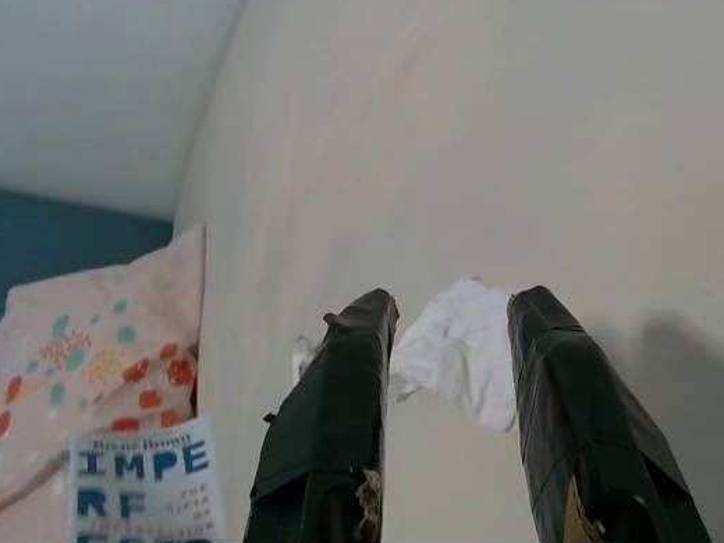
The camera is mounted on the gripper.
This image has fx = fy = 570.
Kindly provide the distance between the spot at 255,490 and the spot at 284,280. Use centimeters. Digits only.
38.9
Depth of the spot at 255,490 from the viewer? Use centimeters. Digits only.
7.0
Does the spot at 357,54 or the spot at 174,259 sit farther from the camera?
spot at 174,259
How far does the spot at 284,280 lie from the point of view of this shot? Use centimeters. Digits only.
45.5
